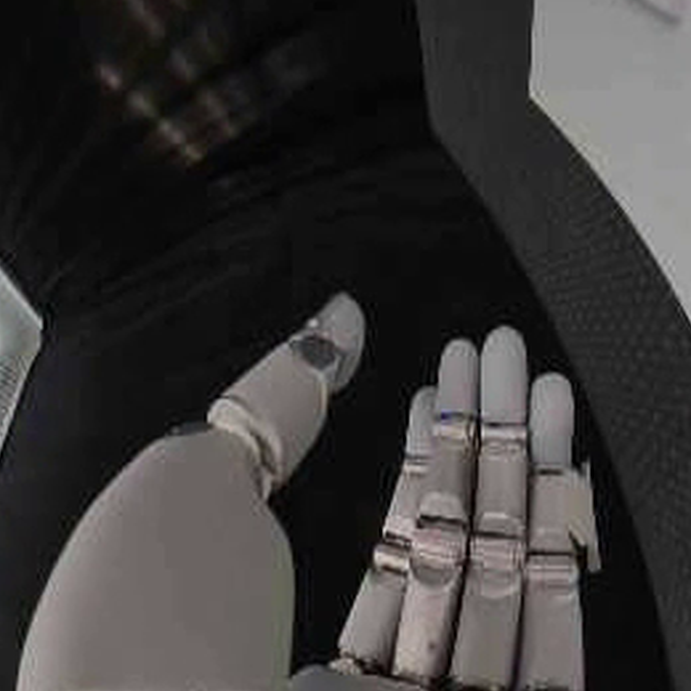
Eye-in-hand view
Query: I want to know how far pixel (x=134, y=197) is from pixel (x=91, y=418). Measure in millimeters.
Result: Roughly 738 millimeters in a straight line.
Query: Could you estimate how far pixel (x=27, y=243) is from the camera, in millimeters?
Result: Pixel (x=27, y=243) sits about 1316 millimeters away.
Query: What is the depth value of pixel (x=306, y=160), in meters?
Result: Somewhere near 1.237 meters.
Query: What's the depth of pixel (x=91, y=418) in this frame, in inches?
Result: Maybe 41.3 inches.
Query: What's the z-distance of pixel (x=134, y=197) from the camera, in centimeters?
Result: It's about 132.3 centimeters away.
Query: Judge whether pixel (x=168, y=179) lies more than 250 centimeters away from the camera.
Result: No
